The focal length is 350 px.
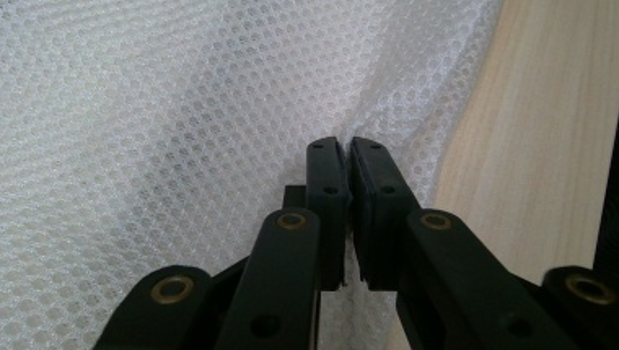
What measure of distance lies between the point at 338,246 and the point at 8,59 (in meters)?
0.12

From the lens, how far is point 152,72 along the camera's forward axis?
12.0 centimetres

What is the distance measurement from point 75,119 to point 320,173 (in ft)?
0.28

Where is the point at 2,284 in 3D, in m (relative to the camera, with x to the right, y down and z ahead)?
(-0.077, 0.027, 0.091)

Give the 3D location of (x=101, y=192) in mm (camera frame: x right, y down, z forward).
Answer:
(-64, 6, 111)

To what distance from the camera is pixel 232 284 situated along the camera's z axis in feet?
0.22

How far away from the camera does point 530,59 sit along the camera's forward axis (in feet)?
0.41

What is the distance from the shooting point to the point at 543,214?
115mm

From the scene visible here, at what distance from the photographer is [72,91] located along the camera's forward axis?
0.12 meters

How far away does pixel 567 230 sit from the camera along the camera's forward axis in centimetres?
11.4

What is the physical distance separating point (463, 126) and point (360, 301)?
0.07 meters

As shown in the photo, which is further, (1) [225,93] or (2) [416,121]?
(1) [225,93]

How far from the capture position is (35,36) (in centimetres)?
12.0

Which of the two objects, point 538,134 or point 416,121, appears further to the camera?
point 538,134

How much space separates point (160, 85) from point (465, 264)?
0.352 feet

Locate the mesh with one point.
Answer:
(176, 119)

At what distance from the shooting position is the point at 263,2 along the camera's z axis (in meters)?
0.12
